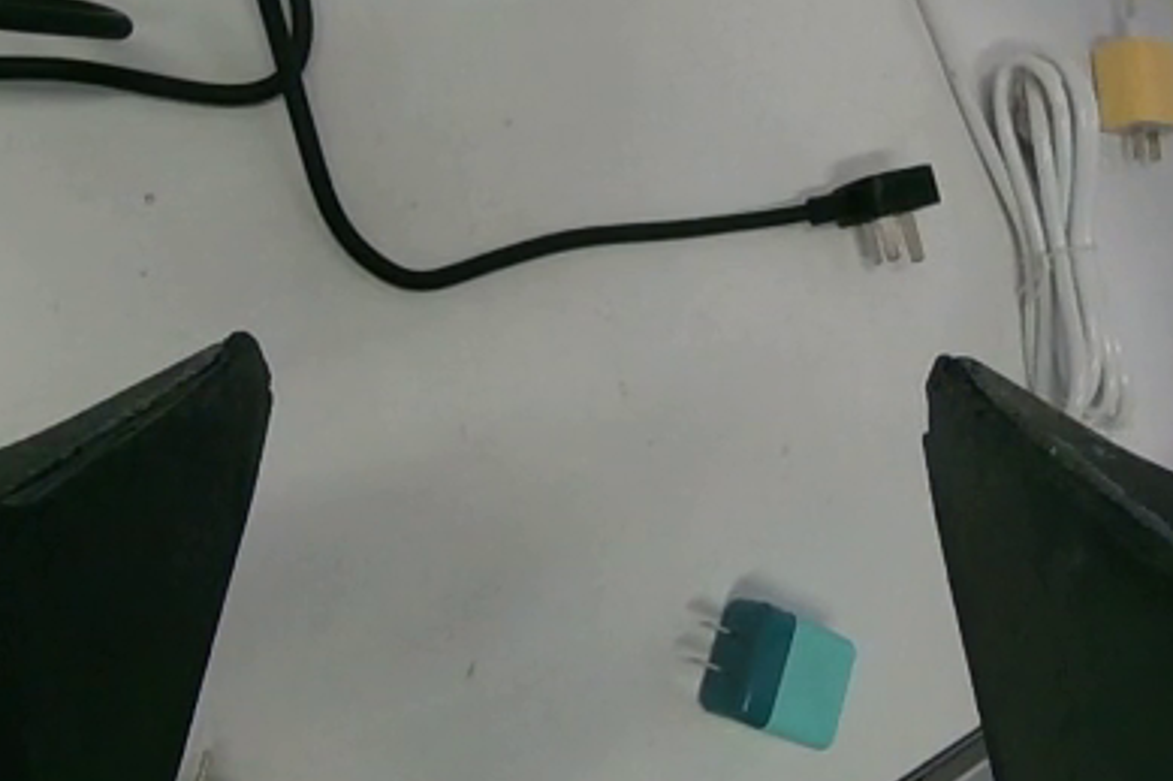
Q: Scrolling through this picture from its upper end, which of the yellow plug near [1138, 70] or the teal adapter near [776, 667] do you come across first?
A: the yellow plug
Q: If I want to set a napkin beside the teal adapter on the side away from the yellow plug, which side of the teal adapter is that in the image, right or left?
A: left
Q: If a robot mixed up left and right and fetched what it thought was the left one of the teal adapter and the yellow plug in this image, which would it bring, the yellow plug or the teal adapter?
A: the yellow plug
